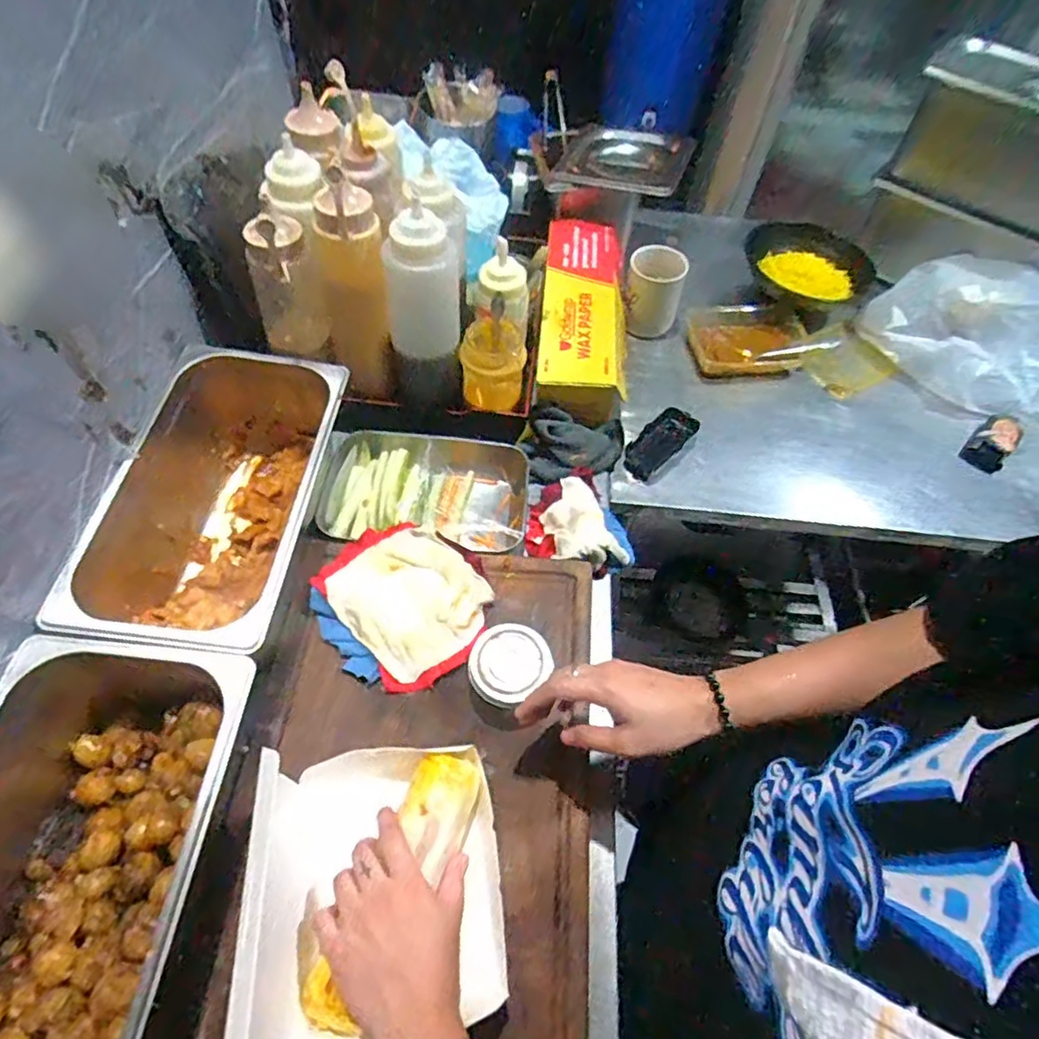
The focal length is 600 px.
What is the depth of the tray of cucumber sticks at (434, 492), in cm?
71.0
